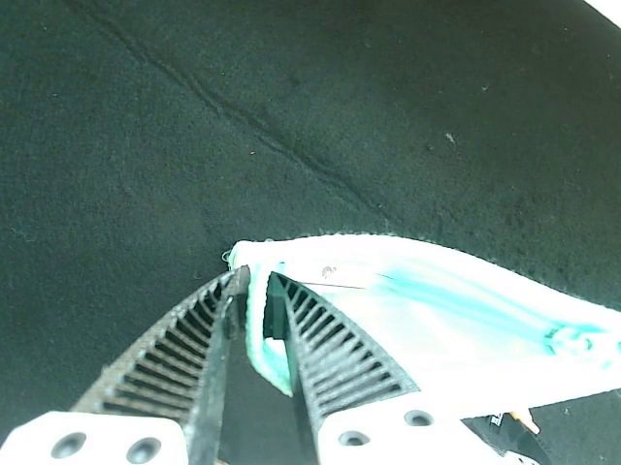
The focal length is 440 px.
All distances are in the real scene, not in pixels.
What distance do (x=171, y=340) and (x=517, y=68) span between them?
10.09 inches

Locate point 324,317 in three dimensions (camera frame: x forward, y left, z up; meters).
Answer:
(0.114, -0.004, -0.022)

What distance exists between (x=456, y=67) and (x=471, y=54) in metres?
0.01

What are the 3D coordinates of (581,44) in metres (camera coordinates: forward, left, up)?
(0.254, -0.158, 0.110)

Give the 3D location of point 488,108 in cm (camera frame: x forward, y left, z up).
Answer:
(26.8, -10.9, 7.6)

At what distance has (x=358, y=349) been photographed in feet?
0.34

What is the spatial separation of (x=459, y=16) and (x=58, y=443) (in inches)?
11.71

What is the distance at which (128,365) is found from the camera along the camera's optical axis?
9.3 centimetres

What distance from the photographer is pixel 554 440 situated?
0.833 feet

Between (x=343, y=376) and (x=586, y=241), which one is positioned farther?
(x=586, y=241)

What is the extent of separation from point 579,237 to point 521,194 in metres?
0.04

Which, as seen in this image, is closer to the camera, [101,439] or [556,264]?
[101,439]

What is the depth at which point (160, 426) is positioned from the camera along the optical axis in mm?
75

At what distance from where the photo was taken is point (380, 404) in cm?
8.3

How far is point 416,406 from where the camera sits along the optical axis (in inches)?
3.23

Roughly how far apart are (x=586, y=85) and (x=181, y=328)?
263 mm

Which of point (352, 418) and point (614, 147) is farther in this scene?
point (614, 147)

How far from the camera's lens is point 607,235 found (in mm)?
247

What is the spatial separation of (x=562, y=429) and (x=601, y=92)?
0.20 m

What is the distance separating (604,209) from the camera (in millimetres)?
248

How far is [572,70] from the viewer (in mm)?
255
